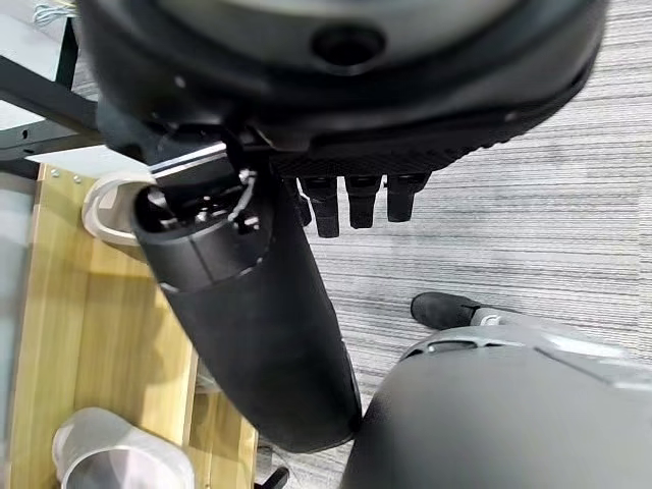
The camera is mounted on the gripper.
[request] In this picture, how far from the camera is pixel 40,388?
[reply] 0.426m
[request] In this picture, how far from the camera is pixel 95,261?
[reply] 0.458m
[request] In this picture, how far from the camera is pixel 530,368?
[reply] 0.124m
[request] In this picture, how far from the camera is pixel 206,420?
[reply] 0.562m
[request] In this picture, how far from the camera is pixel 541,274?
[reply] 0.525m
